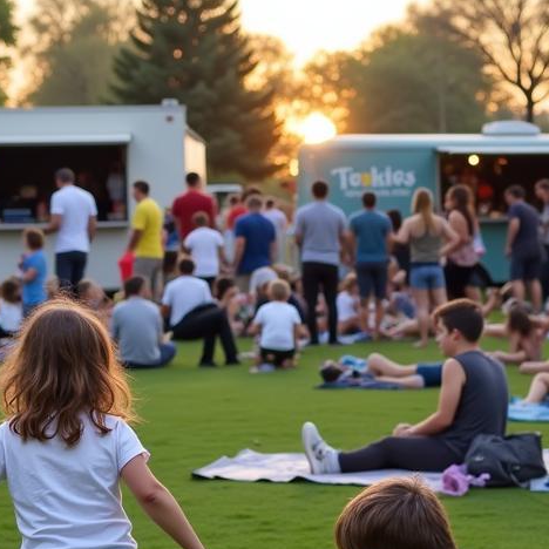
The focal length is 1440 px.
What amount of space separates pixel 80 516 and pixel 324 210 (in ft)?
48.9

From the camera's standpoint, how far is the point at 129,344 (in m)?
16.8

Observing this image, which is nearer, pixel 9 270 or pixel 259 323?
pixel 259 323

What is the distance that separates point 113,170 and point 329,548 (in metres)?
20.8

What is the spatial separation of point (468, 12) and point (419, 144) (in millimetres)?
39067

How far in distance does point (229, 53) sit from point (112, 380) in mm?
55771

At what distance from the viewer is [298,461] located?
32.8 feet

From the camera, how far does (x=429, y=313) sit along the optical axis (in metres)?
19.6

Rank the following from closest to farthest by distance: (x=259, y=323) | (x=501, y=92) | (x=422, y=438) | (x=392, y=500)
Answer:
(x=392, y=500) → (x=422, y=438) → (x=259, y=323) → (x=501, y=92)

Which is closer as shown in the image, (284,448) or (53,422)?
(53,422)

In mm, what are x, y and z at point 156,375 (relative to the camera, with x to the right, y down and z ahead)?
(-1345, 1158, 16422)

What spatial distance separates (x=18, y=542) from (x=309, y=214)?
1144cm

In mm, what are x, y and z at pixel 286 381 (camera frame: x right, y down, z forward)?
(133, 1163, 15581)

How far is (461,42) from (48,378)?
6443 centimetres

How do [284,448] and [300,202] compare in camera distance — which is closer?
[284,448]

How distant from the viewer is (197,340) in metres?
20.4

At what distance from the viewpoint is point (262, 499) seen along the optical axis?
8753 millimetres

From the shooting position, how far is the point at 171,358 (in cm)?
1771

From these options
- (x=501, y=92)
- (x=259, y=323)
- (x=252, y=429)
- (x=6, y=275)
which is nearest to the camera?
(x=252, y=429)

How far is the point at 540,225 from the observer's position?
21750mm

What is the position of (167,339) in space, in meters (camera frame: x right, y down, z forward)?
(-1.37, 0.83, 18.35)

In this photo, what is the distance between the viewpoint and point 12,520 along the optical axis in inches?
322

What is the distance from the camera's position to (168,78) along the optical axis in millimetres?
58082
